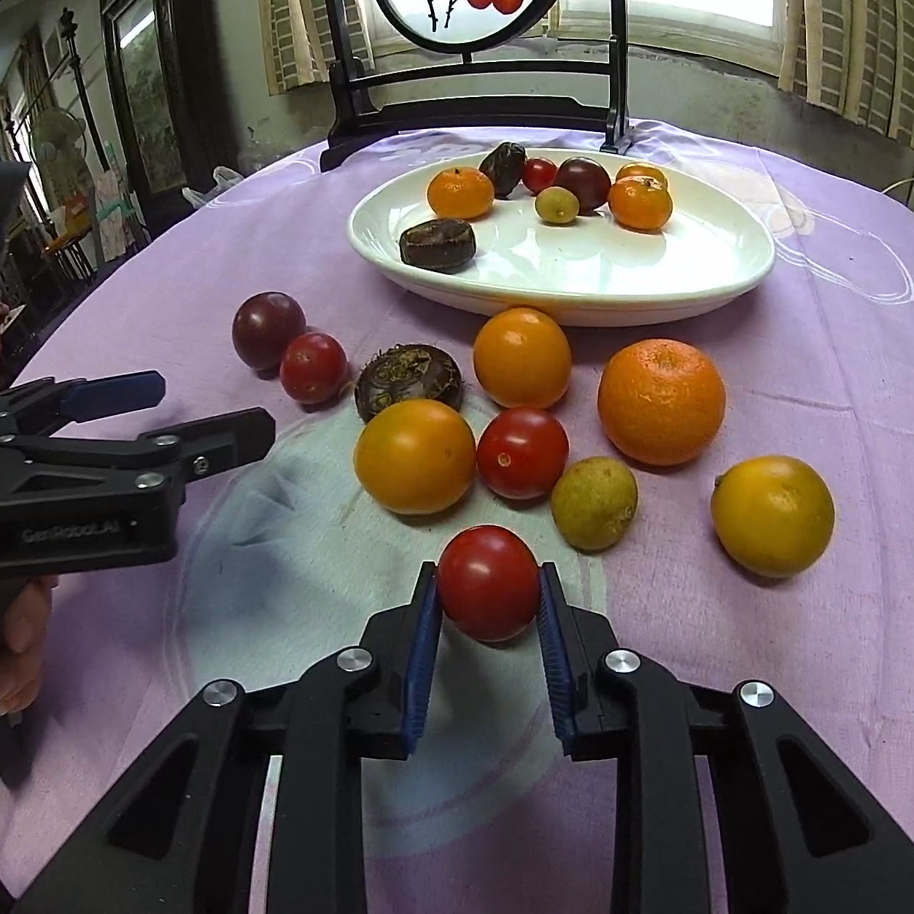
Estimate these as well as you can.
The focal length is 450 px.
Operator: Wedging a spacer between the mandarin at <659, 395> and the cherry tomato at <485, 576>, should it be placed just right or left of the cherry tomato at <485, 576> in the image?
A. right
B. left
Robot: A. right
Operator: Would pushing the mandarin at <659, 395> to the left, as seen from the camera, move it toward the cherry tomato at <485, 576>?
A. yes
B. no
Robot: A. yes
